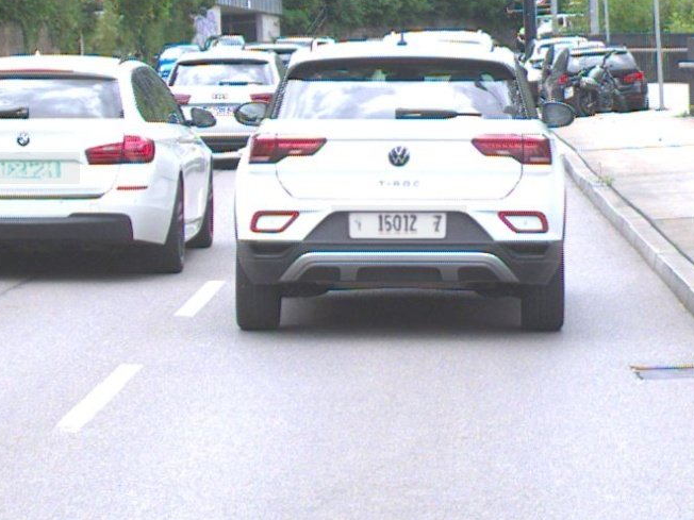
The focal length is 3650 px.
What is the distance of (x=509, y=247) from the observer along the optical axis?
1851 centimetres

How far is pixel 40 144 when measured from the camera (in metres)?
23.0

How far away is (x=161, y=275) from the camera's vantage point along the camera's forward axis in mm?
23949

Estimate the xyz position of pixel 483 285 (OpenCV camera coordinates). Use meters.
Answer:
(0.70, 0.13, 18.56)

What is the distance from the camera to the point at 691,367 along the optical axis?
1794cm

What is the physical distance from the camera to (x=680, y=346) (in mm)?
18918

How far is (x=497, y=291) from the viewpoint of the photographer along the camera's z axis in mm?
18700

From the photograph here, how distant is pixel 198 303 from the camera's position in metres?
21.6

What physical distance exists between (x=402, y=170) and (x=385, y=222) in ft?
0.92

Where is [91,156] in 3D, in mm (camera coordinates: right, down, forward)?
(-1613, -646, 22960)

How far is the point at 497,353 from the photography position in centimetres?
1855

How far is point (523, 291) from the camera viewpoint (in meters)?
18.7

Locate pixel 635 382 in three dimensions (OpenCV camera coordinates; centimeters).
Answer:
(135, 57, 1706)
